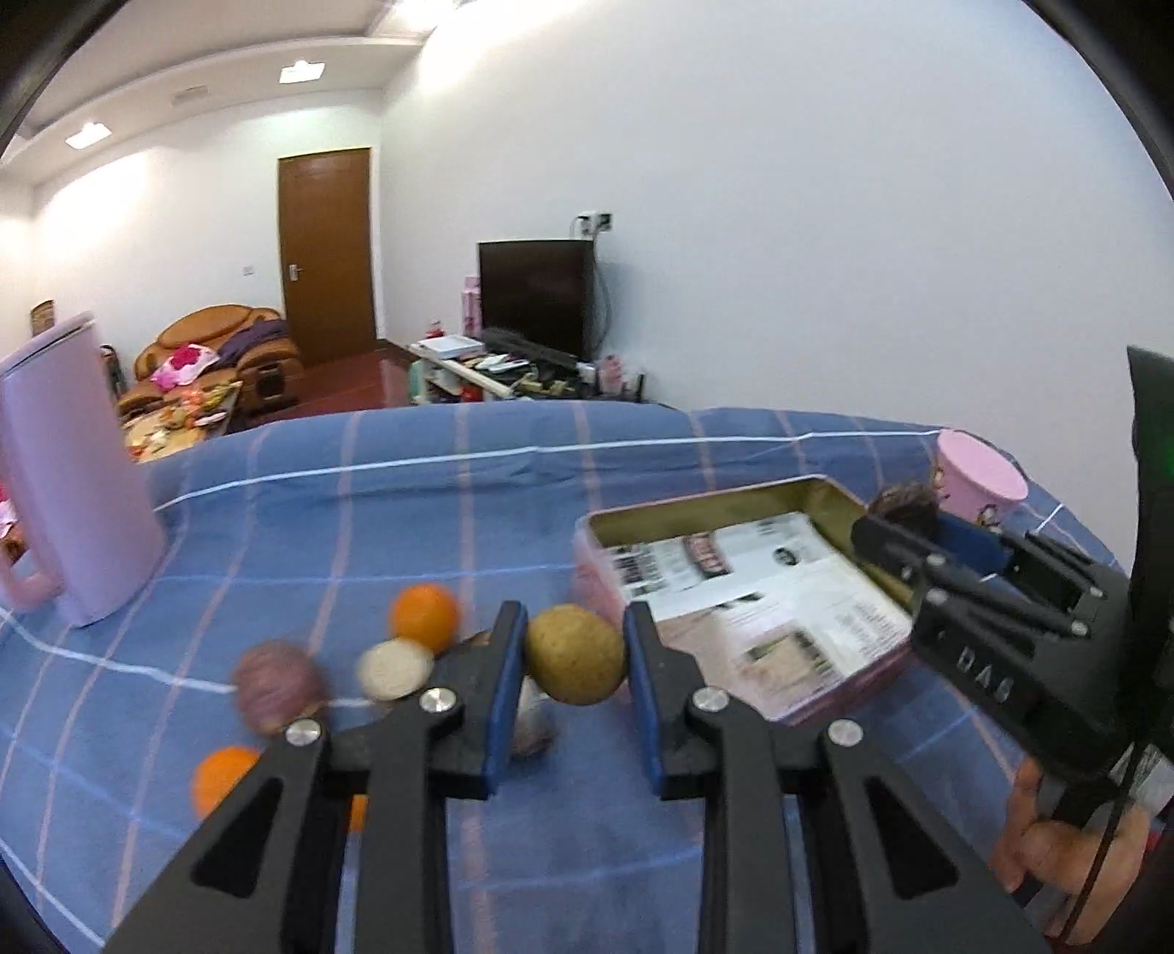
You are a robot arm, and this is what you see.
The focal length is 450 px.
Is the sign of range_to(the television) minus range_to(the round yellow-brown fruit @ column 577, row 660) positive or negative?
[1] negative [2] positive
Answer: 2
Applying a synthetic depth-of-field filter focused right near the lens, which would lose less detail, the television or the round yellow-brown fruit @ column 577, row 660?
[1] the round yellow-brown fruit [2] the television
Answer: 1
